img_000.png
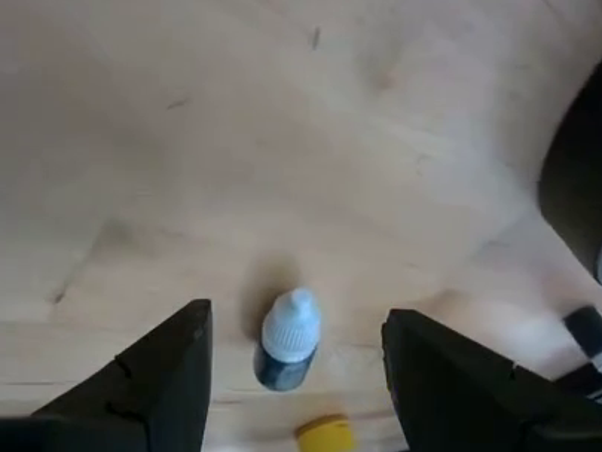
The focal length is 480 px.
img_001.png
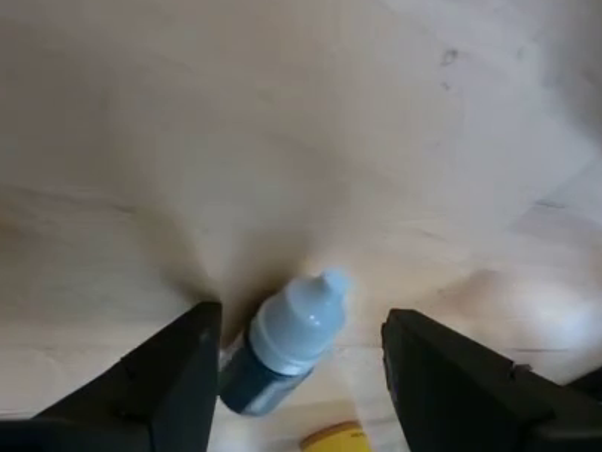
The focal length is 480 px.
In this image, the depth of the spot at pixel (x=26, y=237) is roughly 7 centimeters.
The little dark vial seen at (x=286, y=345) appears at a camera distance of 10 centimeters.
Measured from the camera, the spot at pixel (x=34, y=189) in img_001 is 6 centimeters away.
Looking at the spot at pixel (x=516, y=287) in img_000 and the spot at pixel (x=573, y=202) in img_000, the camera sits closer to the spot at pixel (x=573, y=202) in img_000.
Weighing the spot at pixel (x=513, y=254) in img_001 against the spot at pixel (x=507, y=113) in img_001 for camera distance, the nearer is the spot at pixel (x=507, y=113) in img_001.
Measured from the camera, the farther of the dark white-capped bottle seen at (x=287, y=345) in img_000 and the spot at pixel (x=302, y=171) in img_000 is the dark white-capped bottle seen at (x=287, y=345) in img_000.
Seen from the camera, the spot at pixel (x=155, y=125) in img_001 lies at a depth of 6 centimeters.
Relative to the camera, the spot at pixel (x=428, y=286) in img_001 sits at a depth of 14 centimeters.
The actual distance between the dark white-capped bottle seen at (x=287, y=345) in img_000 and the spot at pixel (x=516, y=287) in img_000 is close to 12 centimeters.
